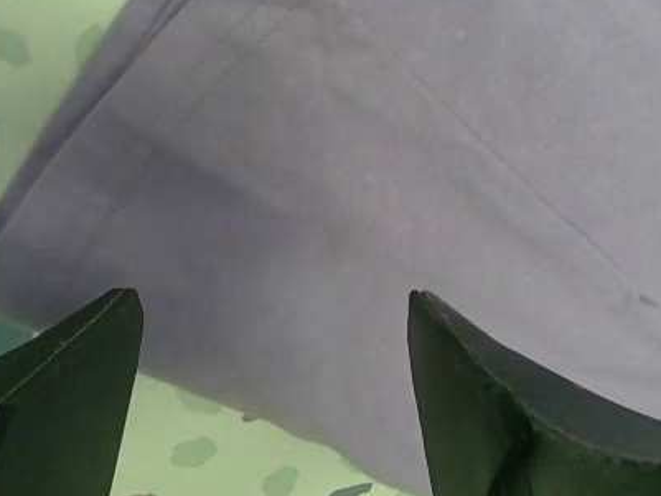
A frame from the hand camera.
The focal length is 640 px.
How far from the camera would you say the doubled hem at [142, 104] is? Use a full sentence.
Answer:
Along the camera's viewing axis, the doubled hem at [142, 104] is 16.8 cm out.
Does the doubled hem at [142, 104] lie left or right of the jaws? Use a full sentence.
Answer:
With respect to the fingers, the doubled hem at [142, 104] is located on the left.
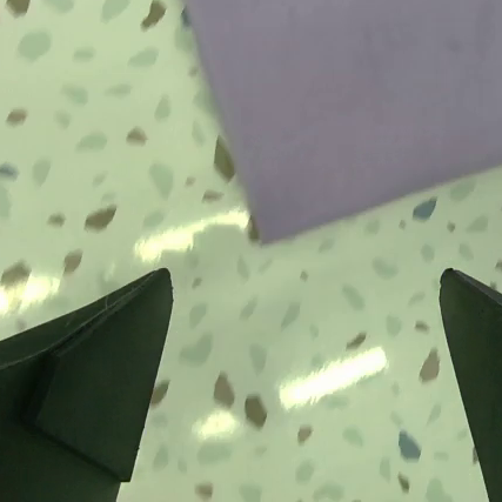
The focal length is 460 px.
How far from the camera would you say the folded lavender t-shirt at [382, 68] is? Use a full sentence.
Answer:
Along the camera's viewing axis, the folded lavender t-shirt at [382, 68] is 30.5 cm out.
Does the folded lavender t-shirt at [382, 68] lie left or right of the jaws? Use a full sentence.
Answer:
With respect to the fingers, the folded lavender t-shirt at [382, 68] is located on the right.
